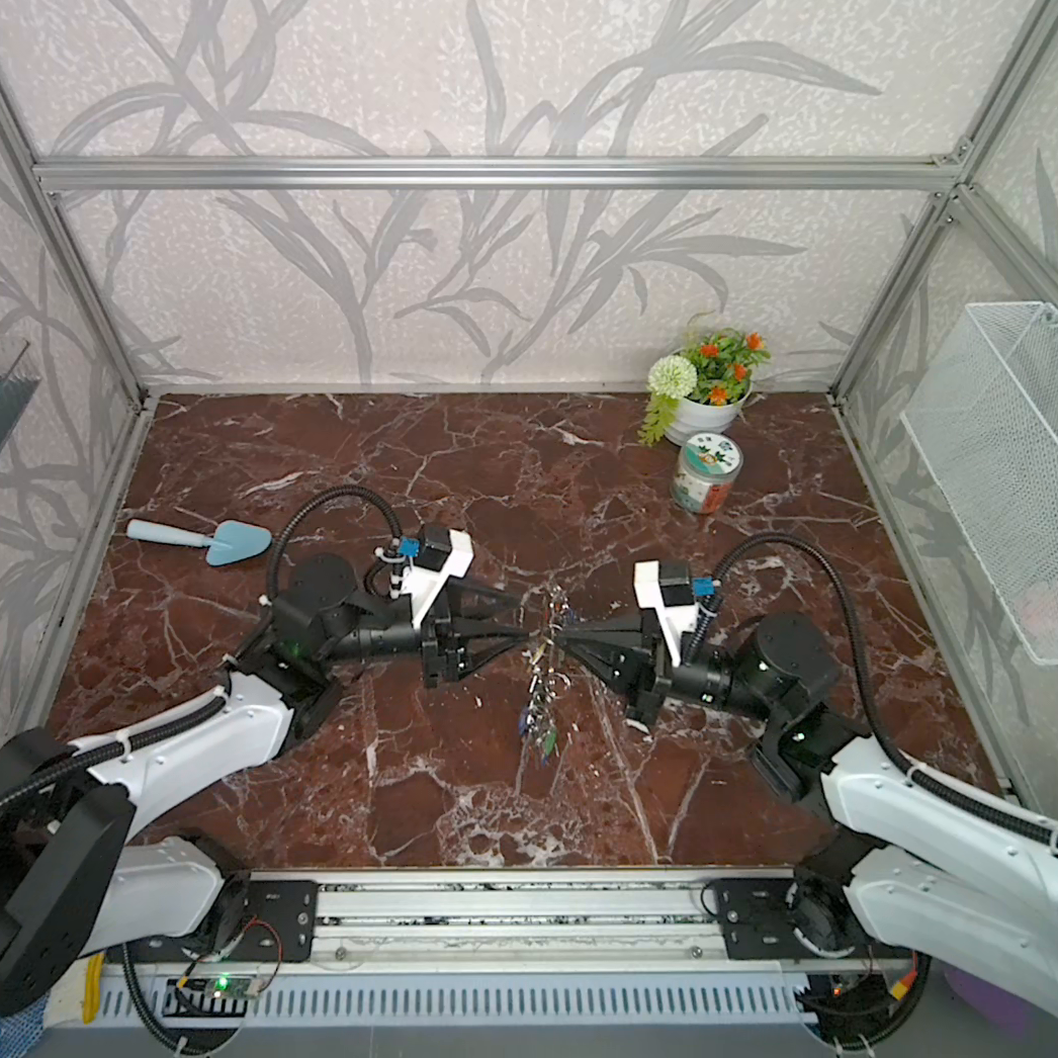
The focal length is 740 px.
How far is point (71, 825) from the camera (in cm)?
42.7
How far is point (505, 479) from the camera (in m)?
1.130
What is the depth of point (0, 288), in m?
0.938
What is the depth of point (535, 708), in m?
0.742
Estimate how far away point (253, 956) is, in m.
0.728
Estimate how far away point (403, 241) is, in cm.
107.6
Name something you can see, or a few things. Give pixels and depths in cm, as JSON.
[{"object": "small printed jar", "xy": [707, 464], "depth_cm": 103.6}, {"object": "potted artificial flower plant", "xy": [702, 387], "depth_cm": 106.6}, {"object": "aluminium base rail", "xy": [687, 953], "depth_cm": 74.0}]
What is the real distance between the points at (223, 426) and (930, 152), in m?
1.077
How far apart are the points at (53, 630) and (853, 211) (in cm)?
124.8
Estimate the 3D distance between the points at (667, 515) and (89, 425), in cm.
89.5
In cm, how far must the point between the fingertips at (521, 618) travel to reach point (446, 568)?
11.1
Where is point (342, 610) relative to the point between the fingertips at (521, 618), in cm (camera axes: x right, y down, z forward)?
-15.8, -2.6, -8.9
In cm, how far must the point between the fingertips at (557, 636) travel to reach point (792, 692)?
20.5
